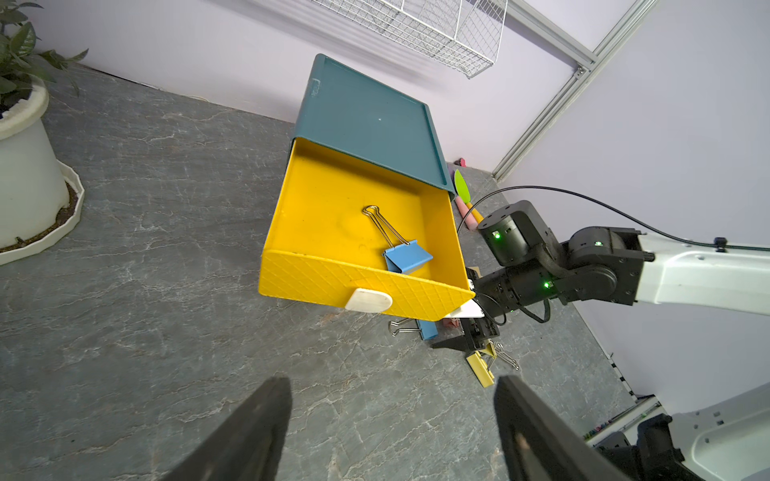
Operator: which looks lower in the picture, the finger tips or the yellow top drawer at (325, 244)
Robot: the finger tips
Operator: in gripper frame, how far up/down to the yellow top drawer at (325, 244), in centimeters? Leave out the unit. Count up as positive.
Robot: -4.0
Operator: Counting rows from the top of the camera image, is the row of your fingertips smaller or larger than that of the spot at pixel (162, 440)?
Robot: smaller
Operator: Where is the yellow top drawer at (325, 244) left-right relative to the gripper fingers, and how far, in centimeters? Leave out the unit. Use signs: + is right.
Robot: -6.3
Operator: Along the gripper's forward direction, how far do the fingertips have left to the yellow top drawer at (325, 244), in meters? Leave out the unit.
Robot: 0.176
